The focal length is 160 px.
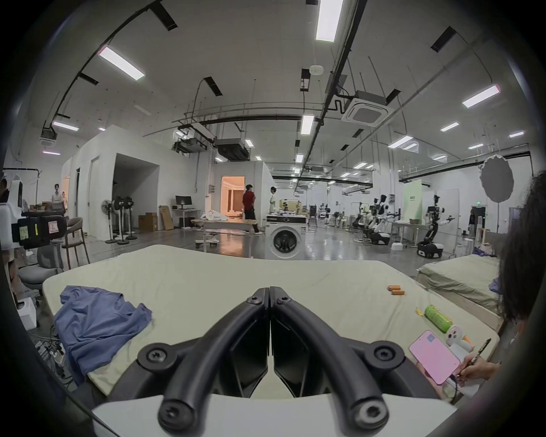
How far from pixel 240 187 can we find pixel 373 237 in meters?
6.095

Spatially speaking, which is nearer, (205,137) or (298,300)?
(298,300)

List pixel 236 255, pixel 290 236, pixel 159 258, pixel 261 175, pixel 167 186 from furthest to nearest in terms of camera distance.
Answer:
pixel 261 175 → pixel 167 186 → pixel 236 255 → pixel 290 236 → pixel 159 258

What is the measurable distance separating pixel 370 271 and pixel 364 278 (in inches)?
5.32

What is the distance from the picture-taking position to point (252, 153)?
29.446 ft

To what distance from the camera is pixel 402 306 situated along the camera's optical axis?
483mm

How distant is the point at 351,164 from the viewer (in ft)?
26.674

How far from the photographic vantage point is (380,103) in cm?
243.2

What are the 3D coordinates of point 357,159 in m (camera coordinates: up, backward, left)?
(3.328, -7.930, -4.747)

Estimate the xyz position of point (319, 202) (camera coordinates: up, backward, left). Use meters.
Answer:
(0.859, -8.187, -2.397)

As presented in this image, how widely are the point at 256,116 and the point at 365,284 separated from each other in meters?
5.330

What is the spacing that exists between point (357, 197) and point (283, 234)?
23.480 feet

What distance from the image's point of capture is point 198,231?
5.621 m

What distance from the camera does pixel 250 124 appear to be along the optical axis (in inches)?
294.96

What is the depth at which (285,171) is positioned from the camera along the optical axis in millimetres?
8880

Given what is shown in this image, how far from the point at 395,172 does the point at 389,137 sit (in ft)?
5.968

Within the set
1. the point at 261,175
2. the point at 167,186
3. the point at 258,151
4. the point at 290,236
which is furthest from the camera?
the point at 258,151

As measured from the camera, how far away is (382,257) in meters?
3.051

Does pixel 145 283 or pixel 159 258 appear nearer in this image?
pixel 145 283

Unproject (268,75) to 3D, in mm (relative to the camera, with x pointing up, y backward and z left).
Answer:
(4766, -4005, 145)

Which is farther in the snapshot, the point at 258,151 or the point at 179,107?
the point at 258,151

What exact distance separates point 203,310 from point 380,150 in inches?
333.29

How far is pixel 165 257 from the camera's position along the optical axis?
1.005 m
